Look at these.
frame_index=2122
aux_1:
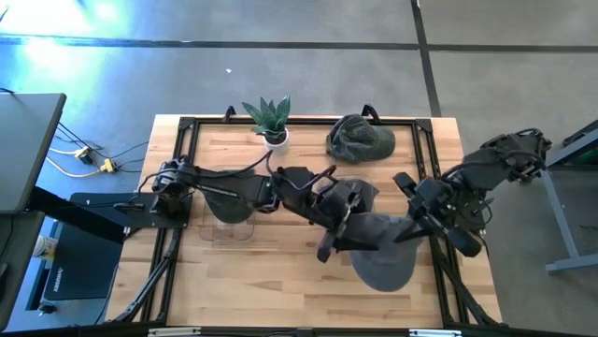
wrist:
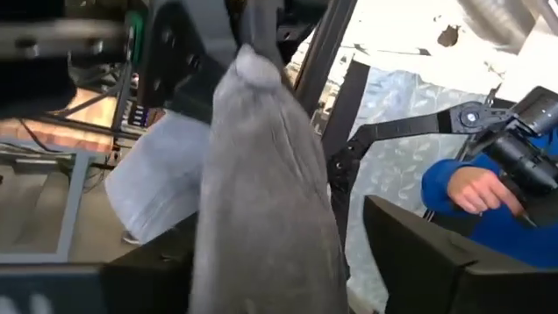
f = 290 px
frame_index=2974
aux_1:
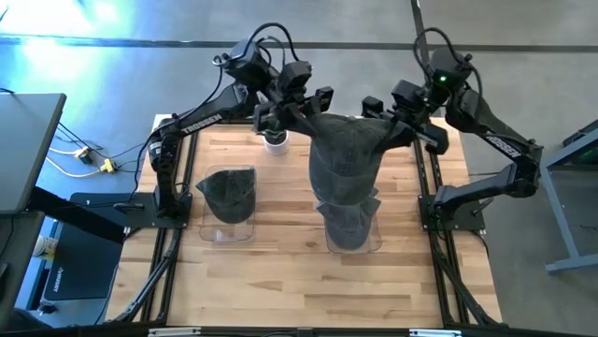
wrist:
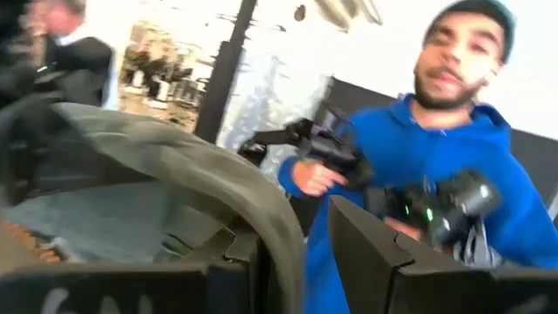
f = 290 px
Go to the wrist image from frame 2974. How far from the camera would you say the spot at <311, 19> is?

About 3.60 meters.

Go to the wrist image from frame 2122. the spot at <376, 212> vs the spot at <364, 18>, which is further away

Probably the spot at <364, 18>.

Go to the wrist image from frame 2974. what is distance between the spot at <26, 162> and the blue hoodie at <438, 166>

I get 0.73 meters.

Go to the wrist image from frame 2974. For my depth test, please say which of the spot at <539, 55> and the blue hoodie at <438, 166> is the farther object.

Probably the spot at <539, 55>.

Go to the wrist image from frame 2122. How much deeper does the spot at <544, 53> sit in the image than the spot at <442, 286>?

Around 2.50 meters, I think.

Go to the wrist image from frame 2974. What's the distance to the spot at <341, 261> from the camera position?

Roughly 0.09 meters from the viewpoint.

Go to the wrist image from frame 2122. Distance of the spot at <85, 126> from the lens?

Its depth is about 1.20 meters.

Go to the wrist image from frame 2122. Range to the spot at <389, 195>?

Close to 2.24 meters.

